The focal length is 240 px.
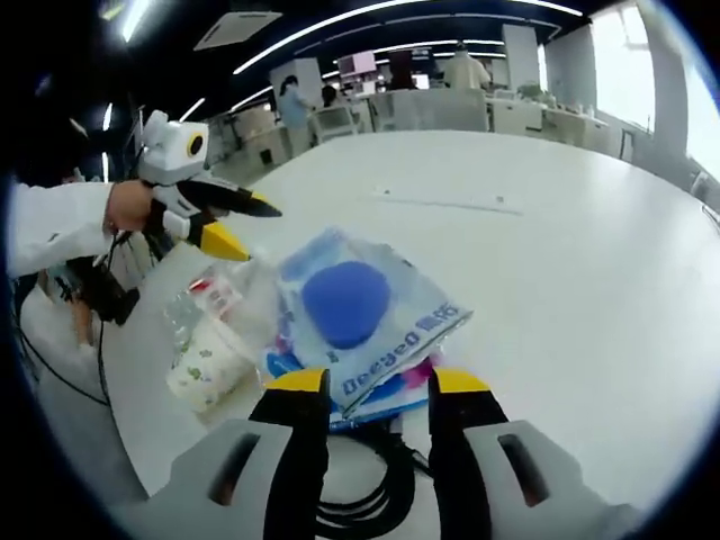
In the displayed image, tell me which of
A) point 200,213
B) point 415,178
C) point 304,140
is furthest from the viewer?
point 304,140

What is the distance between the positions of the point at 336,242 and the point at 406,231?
3.79 inches

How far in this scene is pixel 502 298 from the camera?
0.670 ft

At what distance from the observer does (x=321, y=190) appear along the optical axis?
0.49 metres

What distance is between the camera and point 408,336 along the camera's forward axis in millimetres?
143

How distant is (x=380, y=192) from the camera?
0.42 m

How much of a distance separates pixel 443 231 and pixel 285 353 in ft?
0.78

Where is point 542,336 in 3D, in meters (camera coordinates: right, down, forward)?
(0.148, 0.065, 0.162)

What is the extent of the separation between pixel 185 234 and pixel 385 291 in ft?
0.58

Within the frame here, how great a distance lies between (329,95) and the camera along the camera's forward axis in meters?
2.24

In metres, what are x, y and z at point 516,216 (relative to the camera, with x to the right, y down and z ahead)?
(0.210, -0.067, 0.297)

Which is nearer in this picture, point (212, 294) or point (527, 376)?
point (527, 376)

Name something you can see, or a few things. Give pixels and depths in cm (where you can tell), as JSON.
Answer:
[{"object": "paper cup", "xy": [203, 366], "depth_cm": 14.4}, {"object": "black cable coil", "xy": [366, 495]}, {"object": "bottle", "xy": [208, 298], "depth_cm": 22.3}]

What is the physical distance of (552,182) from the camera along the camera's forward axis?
360 mm

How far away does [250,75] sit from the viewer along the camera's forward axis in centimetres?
360.4

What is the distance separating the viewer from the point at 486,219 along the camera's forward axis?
0.30 meters

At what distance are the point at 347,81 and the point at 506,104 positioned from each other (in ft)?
7.57

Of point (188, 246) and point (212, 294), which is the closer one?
point (212, 294)
